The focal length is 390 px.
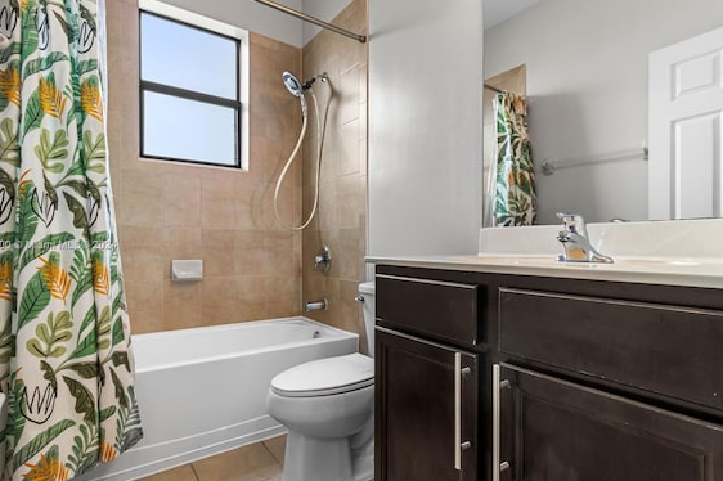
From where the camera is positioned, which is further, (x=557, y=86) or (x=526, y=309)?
(x=557, y=86)

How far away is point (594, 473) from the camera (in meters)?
0.67

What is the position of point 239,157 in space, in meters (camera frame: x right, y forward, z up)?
(-0.80, 2.58, 0.54)

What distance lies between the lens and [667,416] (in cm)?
59

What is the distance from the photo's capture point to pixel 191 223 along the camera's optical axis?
2.32 meters

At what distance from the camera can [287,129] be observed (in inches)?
106

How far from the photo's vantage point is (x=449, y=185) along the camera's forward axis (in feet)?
5.37

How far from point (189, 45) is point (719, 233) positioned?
279cm

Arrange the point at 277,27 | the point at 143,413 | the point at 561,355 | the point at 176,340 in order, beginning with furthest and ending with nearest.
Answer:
the point at 277,27 → the point at 176,340 → the point at 143,413 → the point at 561,355

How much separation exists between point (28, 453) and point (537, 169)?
1.81 metres

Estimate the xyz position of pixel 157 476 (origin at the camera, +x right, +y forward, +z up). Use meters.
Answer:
(-0.85, 1.63, -0.99)

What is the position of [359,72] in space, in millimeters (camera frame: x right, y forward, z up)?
(-10, 2167, 923)

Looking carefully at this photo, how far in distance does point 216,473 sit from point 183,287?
1055mm

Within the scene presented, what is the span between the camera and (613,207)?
1114 millimetres

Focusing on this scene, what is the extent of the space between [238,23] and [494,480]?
2.70 meters

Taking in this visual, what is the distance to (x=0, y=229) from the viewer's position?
46.9 inches

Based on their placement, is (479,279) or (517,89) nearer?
(479,279)

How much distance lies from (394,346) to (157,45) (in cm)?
235

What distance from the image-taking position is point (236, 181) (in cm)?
248

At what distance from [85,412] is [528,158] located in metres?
1.68

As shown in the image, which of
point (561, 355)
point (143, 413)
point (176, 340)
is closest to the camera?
point (561, 355)

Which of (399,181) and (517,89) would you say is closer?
(517,89)

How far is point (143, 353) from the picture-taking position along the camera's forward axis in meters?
2.09
